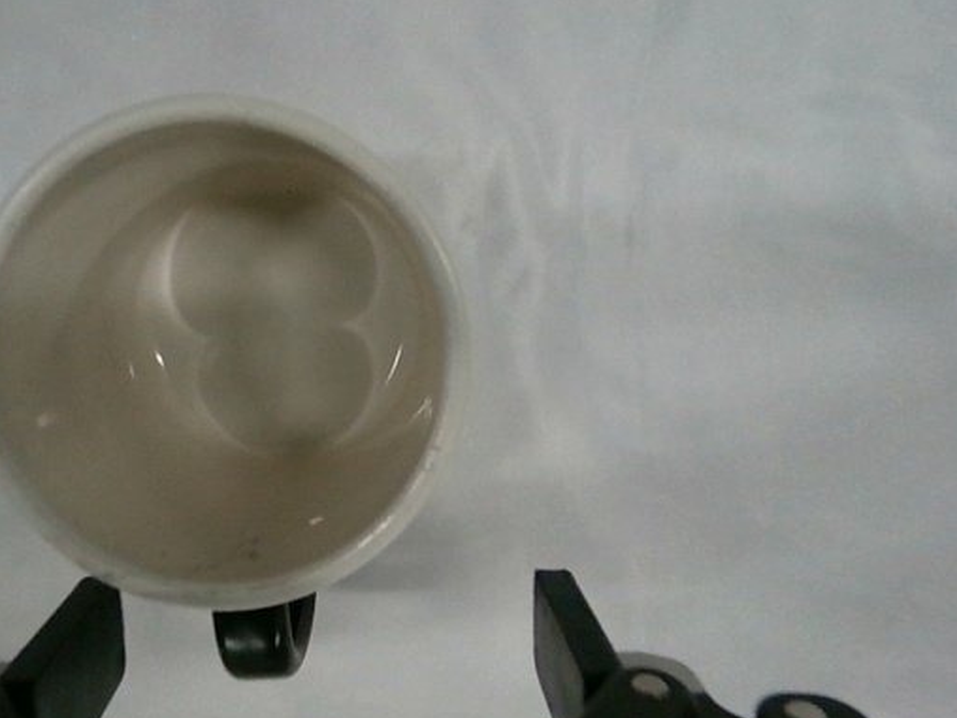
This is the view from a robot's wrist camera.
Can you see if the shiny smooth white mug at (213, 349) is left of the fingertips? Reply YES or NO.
YES
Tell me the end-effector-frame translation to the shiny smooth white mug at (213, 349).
left: 0.034 meters / up: 0.048 meters / forward: 0.042 meters
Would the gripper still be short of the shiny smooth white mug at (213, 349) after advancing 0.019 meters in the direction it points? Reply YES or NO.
YES
